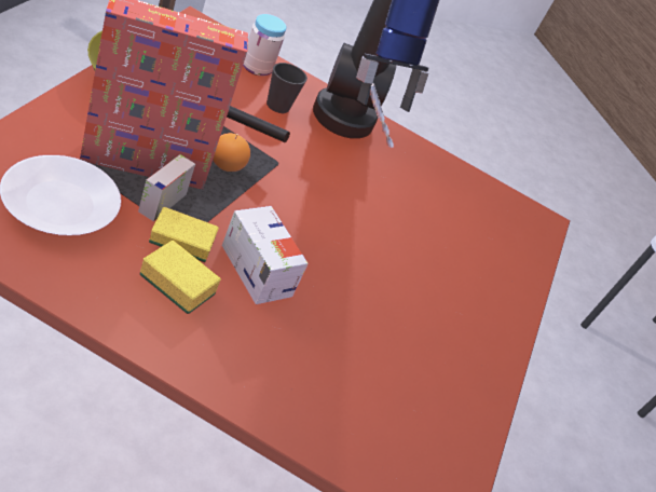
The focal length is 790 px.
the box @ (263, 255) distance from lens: 1.15 meters
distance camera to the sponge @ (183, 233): 1.19 meters
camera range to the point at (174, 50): 1.13 meters
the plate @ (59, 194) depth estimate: 1.19 meters
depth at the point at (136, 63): 1.14 meters
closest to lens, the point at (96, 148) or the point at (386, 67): the point at (96, 148)
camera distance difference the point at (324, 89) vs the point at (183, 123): 0.38 meters
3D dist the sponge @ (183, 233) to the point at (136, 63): 0.26 meters
